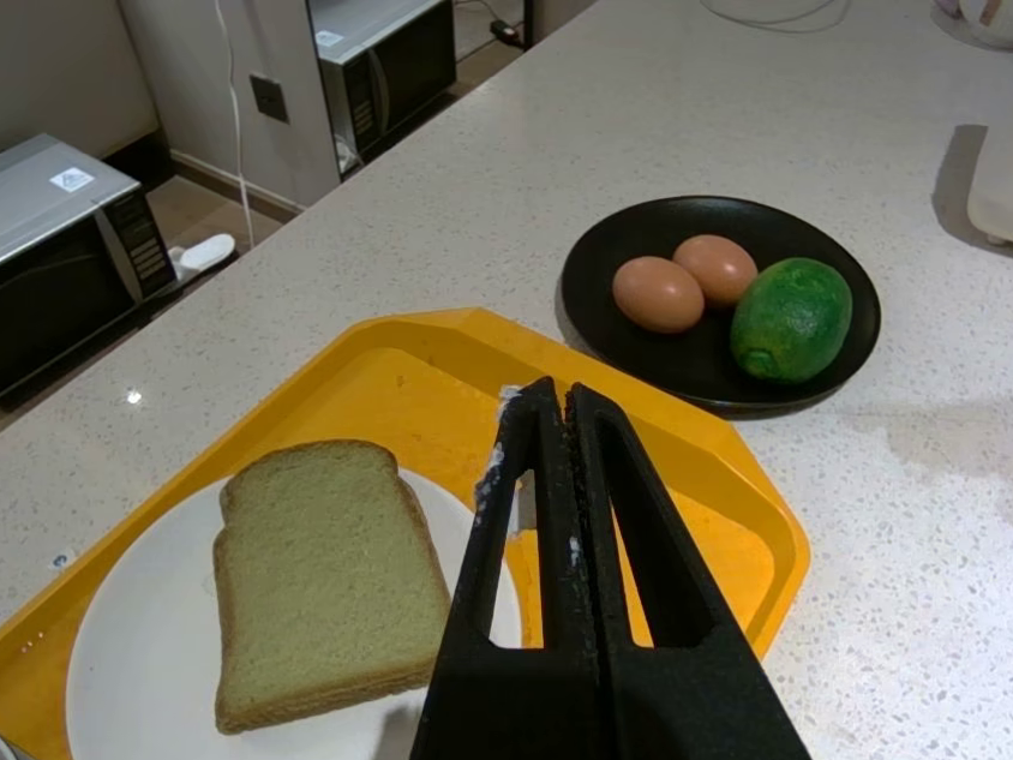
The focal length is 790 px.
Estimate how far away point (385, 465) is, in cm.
40.2
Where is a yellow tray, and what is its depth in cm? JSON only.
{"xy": [400, 386], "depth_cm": 48.6}
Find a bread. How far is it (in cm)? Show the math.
Position in the image: (330, 586)
Edges: (217, 599), (435, 553)
Apparent span = √((435 - 217)² + (599 - 553)²) = 223 px
Actual span ≈ 10.4 cm
Distance = focal length × actual span / apparent span = 790 × 10.4 / 223 = 36.8 cm
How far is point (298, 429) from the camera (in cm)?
46.5
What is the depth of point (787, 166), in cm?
63.9
